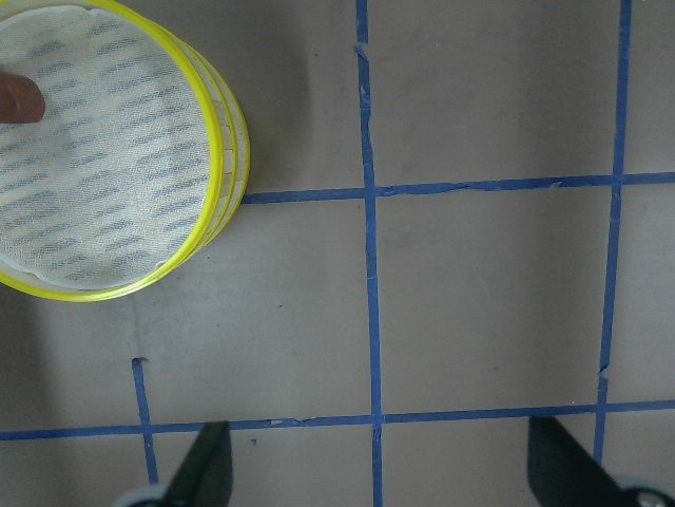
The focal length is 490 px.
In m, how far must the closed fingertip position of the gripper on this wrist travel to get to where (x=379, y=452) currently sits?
0.400

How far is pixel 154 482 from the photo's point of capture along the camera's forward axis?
0.535 m

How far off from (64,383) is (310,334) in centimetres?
26.4

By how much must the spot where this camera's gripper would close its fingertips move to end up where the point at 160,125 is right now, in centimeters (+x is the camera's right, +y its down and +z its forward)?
(-14.8, -15.6, 21.5)

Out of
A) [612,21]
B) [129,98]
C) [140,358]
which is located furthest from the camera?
[140,358]

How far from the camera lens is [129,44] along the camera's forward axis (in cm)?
36.3

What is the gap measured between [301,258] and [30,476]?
0.389m

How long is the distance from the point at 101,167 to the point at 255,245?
155 millimetres

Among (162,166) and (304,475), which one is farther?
(304,475)

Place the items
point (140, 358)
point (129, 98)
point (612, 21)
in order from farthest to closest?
point (140, 358) → point (612, 21) → point (129, 98)

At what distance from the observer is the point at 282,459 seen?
529mm

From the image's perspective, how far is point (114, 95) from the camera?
0.371 meters

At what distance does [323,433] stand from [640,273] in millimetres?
363

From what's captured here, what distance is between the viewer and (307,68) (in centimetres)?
44.9

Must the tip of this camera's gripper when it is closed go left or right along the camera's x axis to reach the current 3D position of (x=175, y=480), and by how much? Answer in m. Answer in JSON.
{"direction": "left", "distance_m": 0.050}

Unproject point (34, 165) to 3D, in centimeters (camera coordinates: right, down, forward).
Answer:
(-23.8, -6.9, 38.1)

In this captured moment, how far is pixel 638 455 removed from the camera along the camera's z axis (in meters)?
0.527

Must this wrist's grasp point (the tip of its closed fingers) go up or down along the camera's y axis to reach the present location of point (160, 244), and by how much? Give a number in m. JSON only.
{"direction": "up", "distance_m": 0.065}

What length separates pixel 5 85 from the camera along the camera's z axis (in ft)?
1.083

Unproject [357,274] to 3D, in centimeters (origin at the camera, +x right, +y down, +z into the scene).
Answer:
(1.7, 2.0, 48.8)

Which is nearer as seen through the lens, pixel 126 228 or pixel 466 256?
pixel 126 228

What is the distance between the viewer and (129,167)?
382 millimetres

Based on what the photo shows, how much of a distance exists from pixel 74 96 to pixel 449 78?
0.315 meters

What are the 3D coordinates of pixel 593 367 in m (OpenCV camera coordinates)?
(0.262, 0.117, 0.507)

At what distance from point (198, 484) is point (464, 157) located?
408 millimetres

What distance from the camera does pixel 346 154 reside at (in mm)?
464

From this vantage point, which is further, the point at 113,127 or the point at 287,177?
the point at 287,177
